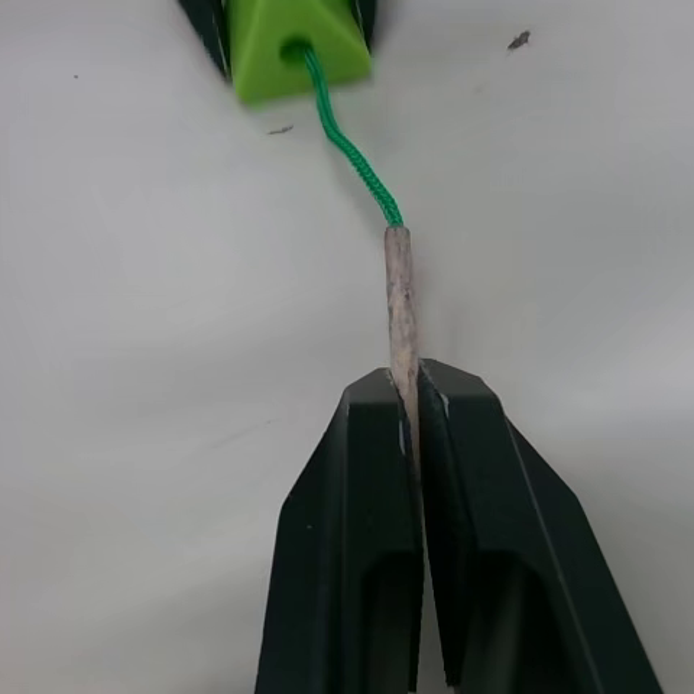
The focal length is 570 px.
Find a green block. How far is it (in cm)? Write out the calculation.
Pixel: (269, 29)
Opposite edges: (231, 52), (363, 41)
Span in the image = sqrt((363 - 231)^2 + (52 - 41)^2) = 132 px
Actual span: about 2.9 cm
Depth = focal length * actual span / span in the image = 570 * 2.9 / 132 = 12.5 cm
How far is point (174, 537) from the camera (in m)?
0.093
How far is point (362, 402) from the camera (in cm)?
7.7
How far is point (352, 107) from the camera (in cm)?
12.5
